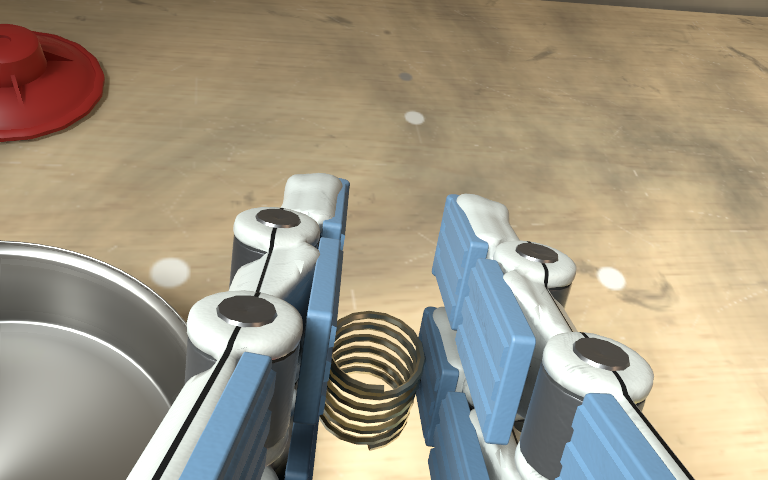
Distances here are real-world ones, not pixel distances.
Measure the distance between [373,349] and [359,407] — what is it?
2.2 centimetres

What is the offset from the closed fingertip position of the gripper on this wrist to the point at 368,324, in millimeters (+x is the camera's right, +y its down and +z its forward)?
(-4, 2, 21)

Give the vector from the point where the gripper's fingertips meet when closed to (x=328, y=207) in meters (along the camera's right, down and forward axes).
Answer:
(-0.011, -0.023, -0.012)

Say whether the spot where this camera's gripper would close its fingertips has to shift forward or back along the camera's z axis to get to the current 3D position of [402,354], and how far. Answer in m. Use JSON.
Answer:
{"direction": "forward", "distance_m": 0.022}

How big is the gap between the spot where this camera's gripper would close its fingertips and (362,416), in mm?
24

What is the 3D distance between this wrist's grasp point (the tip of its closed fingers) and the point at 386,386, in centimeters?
13.0

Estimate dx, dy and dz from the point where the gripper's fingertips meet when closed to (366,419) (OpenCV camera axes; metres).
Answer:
(-0.004, 0.022, 0.010)

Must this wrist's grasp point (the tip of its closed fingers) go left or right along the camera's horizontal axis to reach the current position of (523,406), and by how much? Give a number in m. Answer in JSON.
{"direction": "right", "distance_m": 0.022}

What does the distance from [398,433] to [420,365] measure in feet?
0.070

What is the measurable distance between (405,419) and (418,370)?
1.8 centimetres

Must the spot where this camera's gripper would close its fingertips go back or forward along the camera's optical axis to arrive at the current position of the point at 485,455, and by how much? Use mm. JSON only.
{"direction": "back", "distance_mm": 23}

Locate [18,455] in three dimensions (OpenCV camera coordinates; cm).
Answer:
(-11.2, 6.6, 22.1)

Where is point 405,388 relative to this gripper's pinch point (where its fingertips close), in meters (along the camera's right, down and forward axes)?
(0.004, 0.014, 0.006)

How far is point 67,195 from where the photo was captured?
1.005ft

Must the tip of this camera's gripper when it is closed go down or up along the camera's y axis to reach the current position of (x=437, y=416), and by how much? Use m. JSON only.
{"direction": "down", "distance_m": 0.019}

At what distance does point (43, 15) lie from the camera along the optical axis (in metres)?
0.383

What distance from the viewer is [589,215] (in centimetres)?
35.3

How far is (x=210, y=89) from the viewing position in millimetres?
367

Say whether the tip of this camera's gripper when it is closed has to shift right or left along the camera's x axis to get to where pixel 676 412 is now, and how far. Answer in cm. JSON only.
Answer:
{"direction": "right", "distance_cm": 11.6}

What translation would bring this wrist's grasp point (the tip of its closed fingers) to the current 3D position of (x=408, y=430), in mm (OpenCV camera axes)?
(9, 52, 114)
